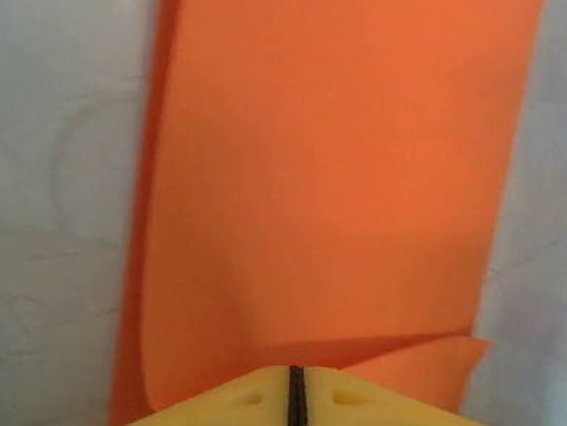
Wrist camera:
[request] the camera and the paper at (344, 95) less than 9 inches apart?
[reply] Yes.
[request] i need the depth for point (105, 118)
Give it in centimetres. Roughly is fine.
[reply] 8 centimetres.
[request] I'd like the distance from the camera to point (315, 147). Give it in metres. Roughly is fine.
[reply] 0.10 metres.
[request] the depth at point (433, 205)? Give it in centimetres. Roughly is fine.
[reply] 13 centimetres.
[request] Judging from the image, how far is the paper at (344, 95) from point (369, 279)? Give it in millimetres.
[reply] 39 millimetres.
